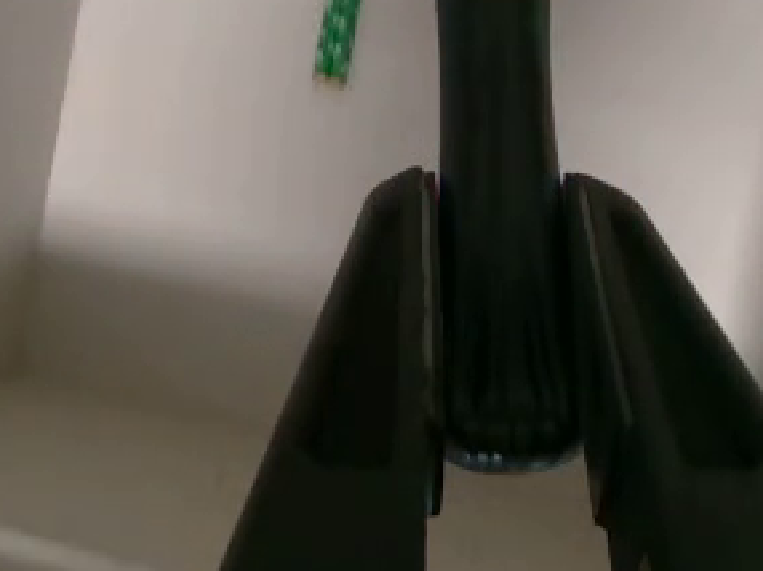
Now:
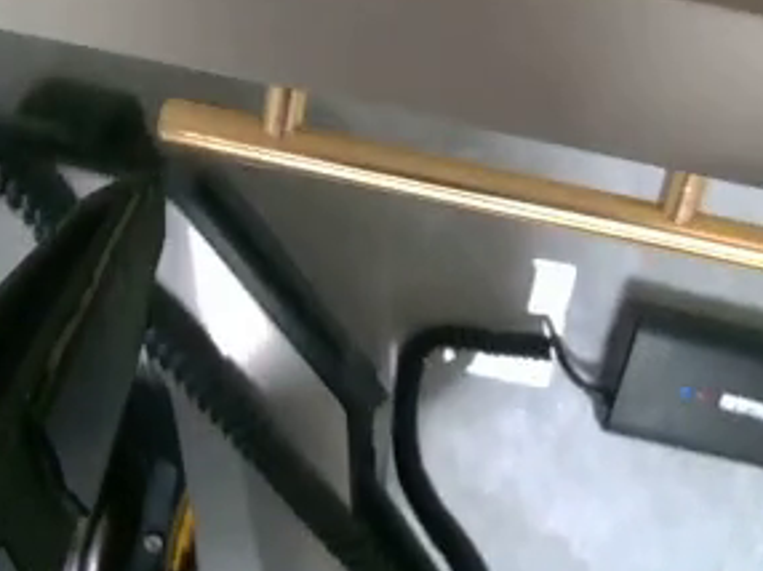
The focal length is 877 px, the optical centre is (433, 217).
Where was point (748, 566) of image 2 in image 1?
out of view
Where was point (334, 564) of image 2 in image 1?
out of view
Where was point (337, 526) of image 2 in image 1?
out of view
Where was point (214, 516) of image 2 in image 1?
out of view
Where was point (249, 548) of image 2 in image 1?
out of view
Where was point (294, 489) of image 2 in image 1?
out of view
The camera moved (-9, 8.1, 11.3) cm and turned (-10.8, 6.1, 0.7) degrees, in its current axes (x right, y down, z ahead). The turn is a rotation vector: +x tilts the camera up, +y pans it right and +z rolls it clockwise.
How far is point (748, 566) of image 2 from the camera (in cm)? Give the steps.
Same point in image 1: out of view, so can't triangulate
Depth ≈ 76.3 cm
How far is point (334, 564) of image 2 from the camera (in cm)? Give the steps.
Same point in image 1: out of view, so can't triangulate
Depth ≈ 47.9 cm
